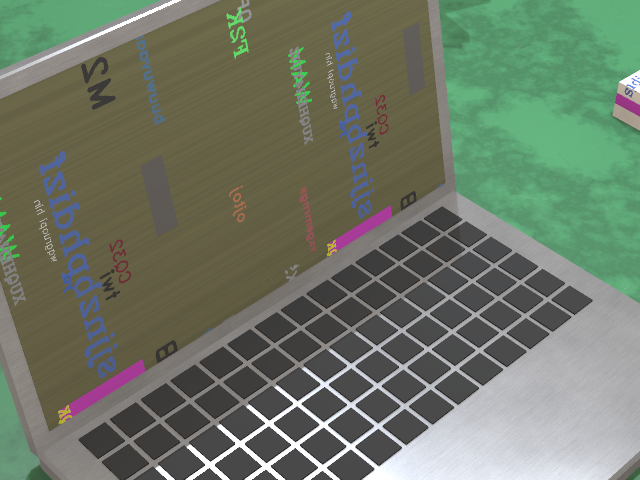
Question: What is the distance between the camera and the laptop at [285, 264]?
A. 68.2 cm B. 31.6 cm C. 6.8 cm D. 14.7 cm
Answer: A

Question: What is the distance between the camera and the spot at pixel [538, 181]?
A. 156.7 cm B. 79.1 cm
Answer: B

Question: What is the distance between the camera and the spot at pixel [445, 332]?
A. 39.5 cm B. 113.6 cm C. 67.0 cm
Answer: C

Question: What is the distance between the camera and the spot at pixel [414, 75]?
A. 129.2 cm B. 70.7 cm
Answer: B

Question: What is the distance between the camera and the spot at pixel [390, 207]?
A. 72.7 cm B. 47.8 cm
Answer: A

